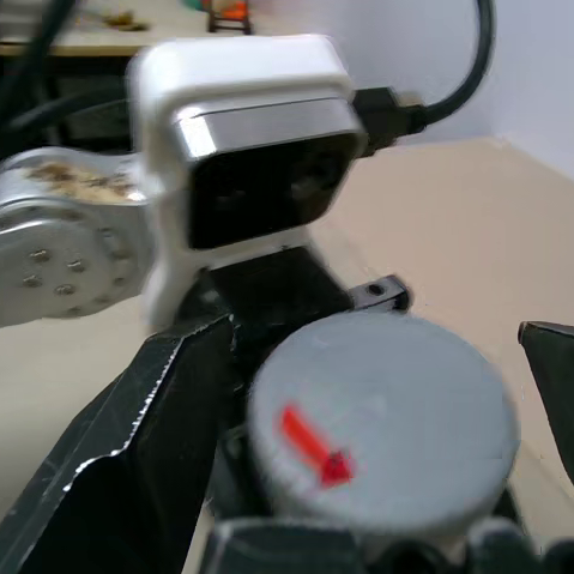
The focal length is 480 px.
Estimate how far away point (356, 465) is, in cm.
7.8
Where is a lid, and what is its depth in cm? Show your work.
Position in the image: (379, 412)
Edge pixels: (253, 381), (508, 476)
Size in the image = √((508 - 253)² + (476 - 381)²) = 272 px
Physical size ≈ 4.8 cm
Depth = focal length · physical size / size in the image = 480 · 4.8 / 272 = 8.5 cm
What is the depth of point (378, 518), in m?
0.070
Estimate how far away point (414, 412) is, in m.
0.087
